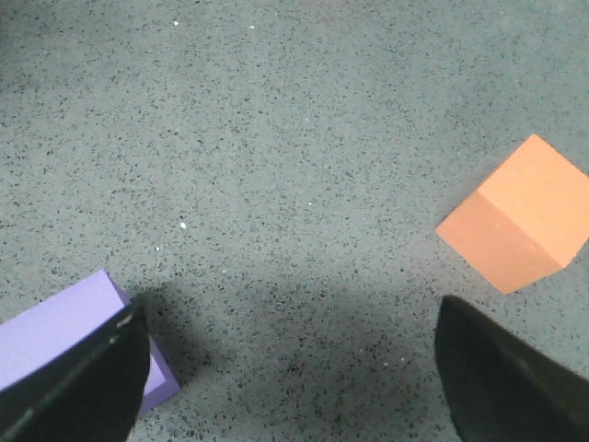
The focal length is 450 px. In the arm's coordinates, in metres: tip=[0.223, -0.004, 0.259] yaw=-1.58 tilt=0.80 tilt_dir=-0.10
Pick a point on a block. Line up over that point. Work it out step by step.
Block: pixel (35, 336)
Where the gripper would land: (279, 384)
Error right in the picture ≈ -0.107 m
Error up in the picture ≈ 0.015 m
Picture right, in the arm's axes = (cos(yaw), sin(yaw)) = (cos(-1.58), sin(-1.58)) = (-0.009, -1.000)
Picture up, in the arm's axes = (-sin(yaw), cos(yaw)) = (1.000, -0.009)
Move = error right × picture right + error up × picture up = -0.107 × (-0.009, -1.000) + 0.015 × (1.000, -0.009) = (0.016, 0.107) m
New position = tip + move = (0.223, -0.004) + (0.016, 0.107) = (0.239, 0.103) m
Length of the move = √(0.016² + 0.107²) = 0.108 m
Already lined up (within 0.02 m)? 0.108 ≥ 0.02, so no
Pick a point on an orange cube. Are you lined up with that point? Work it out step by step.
Orange cube: pixel (520, 227)
Where the gripper would land: (279, 384)
Error right in the picture ≈ 0.128 m
Error up in the picture ≈ 0.073 m
Picture right, in the arm's axes = (cos(yaw), sin(yaw)) = (cos(-1.58), sin(-1.58)) = (-0.009, -1.000)
Picture up, in the arm's axes = (-sin(yaw), cos(yaw)) = (1.000, -0.009)
Move = error right × picture right + error up × picture up = 0.128 × (-0.009, -1.000) + 0.073 × (1.000, -0.009) = (0.072, -0.129) m
New position = tip + move = (0.223, -0.004) + (0.072, -0.129) = (0.295, -0.133) m
Length of the move = √(0.072² + (-0.129)²) = 0.148 m
Lined up (within 0.02 m)? 0.148 ≥ 0.02, so no
